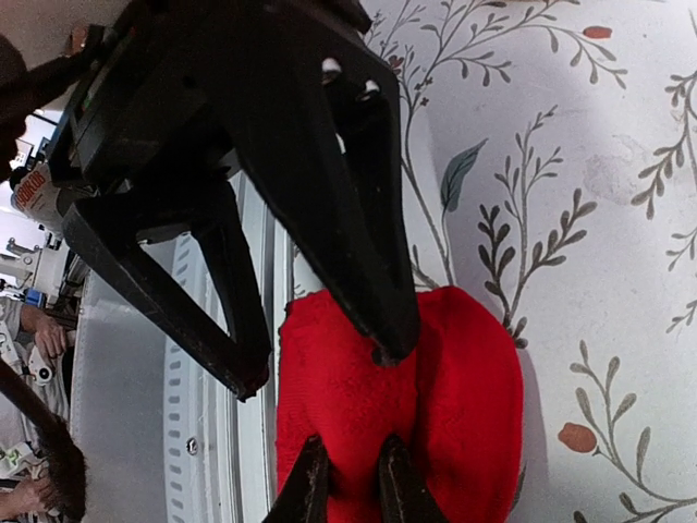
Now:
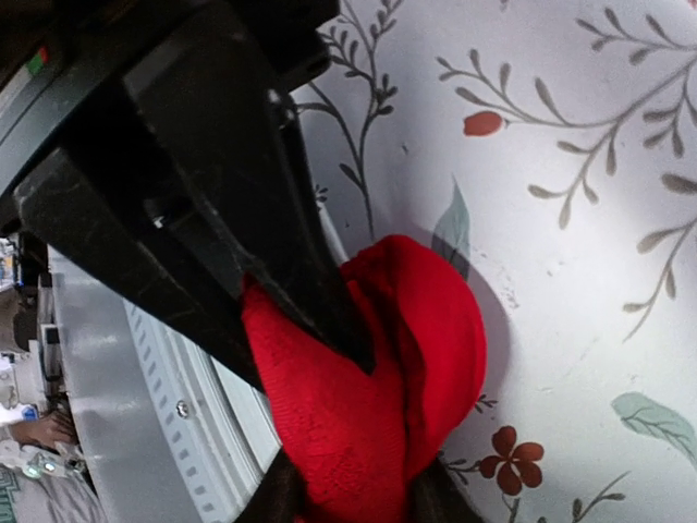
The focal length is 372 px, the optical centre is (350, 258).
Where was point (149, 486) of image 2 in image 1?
[128, 458]
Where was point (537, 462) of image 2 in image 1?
out of view
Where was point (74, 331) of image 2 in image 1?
hidden
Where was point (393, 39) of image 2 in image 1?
[552, 282]
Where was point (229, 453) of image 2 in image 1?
[220, 504]
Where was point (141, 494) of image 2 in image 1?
[116, 454]
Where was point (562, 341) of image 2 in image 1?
out of view
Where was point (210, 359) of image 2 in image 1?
[237, 428]
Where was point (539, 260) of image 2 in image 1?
out of view
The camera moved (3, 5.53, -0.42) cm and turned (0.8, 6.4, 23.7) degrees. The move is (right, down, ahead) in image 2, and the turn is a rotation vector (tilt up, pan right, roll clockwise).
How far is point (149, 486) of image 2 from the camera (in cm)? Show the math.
Match in image 1: (128, 458)
Lens distortion: too large to triangulate
Depth ≈ 22.1 cm
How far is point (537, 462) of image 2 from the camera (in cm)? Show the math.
Match in image 1: out of view, so can't triangulate
Depth ≈ 7.4 cm
